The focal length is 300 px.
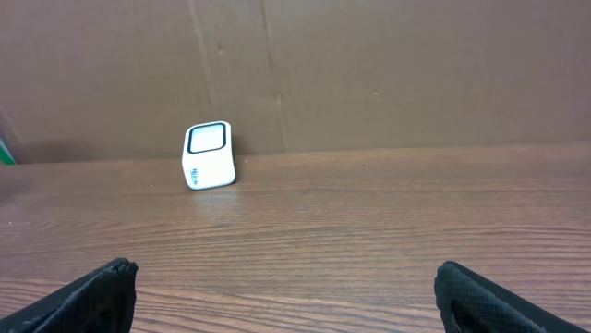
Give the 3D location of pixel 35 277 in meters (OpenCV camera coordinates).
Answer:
(-0.336, 0.147, 0.388)

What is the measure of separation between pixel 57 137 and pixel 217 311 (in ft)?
2.51

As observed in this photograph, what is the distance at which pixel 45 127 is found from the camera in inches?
30.91

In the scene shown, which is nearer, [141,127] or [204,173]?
[204,173]

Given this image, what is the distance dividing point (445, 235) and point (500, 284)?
0.264ft

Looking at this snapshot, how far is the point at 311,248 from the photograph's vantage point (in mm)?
373

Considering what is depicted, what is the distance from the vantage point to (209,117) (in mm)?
664

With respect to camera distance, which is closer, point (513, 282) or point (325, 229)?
point (513, 282)

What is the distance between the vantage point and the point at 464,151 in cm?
55.1

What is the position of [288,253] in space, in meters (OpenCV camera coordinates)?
(-0.005, 0.109, 0.370)

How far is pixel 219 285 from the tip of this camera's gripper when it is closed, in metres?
0.28

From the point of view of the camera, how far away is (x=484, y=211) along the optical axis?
0.39 m

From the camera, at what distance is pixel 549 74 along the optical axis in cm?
49.3

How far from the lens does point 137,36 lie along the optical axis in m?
0.61

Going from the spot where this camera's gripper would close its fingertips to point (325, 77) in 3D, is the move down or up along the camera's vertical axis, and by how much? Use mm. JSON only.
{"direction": "up", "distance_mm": 202}

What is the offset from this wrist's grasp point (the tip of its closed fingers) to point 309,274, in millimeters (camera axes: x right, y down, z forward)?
(19, 88, 241)

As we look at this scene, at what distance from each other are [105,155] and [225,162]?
0.45m

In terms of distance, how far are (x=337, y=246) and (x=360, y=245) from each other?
28 millimetres

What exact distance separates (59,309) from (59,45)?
2.688ft

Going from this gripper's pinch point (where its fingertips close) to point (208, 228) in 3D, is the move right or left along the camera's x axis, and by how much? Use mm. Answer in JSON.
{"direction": "left", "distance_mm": 124}

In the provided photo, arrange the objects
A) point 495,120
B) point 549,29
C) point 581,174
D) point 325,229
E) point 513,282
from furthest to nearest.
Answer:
point 495,120, point 549,29, point 581,174, point 325,229, point 513,282

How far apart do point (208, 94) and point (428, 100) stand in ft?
1.45

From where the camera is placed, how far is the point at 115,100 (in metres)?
0.70

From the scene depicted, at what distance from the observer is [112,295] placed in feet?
0.27

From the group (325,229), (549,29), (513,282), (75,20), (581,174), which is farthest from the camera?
(75,20)

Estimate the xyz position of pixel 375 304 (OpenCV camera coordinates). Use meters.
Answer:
(0.080, 0.136, 0.290)

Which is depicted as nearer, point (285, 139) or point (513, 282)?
point (513, 282)
